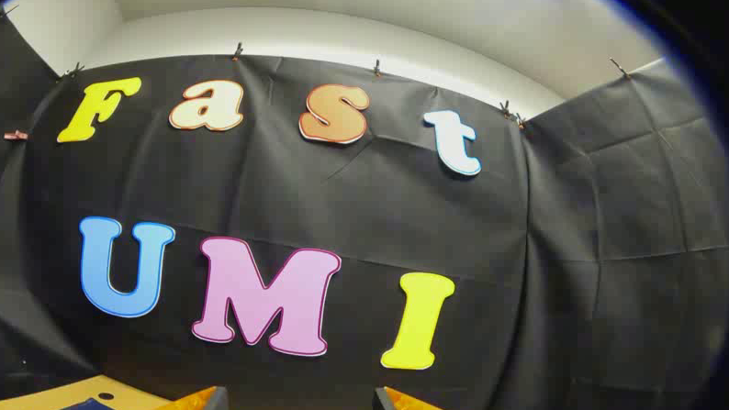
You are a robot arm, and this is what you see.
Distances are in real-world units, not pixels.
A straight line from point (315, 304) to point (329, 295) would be 4.2 cm long.
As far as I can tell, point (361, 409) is 63.2 cm from the camera.
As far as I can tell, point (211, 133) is 77.8 cm from the camera.
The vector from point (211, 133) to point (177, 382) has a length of 84.1 cm.
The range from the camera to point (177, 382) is 54.4 cm.
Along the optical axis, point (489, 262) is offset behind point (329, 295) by 14.0 cm.
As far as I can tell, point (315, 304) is 67.9 cm from the camera.
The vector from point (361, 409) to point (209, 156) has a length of 93.6 cm.
